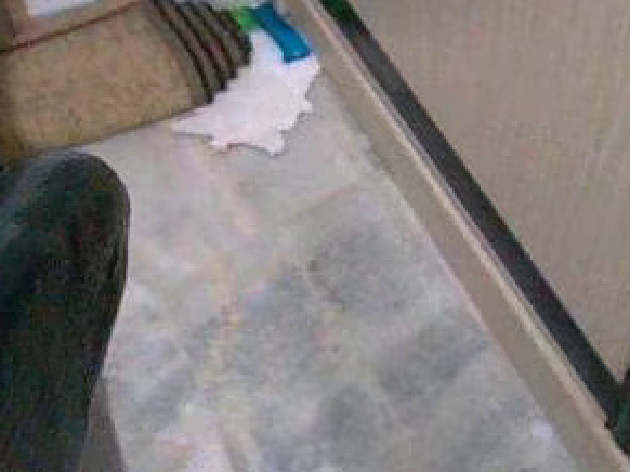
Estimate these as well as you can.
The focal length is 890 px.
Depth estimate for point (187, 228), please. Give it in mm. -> around 1054 mm
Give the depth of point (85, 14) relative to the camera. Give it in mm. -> around 1185 mm
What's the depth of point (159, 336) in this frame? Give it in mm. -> around 962 mm
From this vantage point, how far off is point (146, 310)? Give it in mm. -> around 983 mm
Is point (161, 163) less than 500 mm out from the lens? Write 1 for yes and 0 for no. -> 0
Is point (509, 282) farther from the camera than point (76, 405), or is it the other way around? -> point (509, 282)
